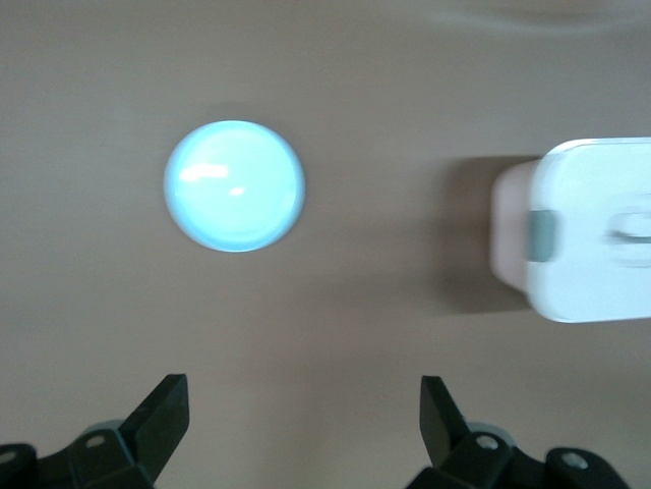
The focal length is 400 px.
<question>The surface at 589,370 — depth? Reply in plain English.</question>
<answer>The surface at 589,370 appears at a camera distance of 27.9 in.</answer>
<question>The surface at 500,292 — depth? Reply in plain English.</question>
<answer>The surface at 500,292 appears at a camera distance of 26.2 in.</answer>
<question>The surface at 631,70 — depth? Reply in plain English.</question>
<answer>The surface at 631,70 appears at a camera distance of 25.2 in.</answer>
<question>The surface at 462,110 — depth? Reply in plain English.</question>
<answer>The surface at 462,110 appears at a camera distance of 24.1 in.</answer>
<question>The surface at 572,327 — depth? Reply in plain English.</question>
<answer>The surface at 572,327 appears at a camera distance of 27.2 in.</answer>
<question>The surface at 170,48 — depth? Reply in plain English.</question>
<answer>The surface at 170,48 appears at a camera distance of 21.3 in.</answer>
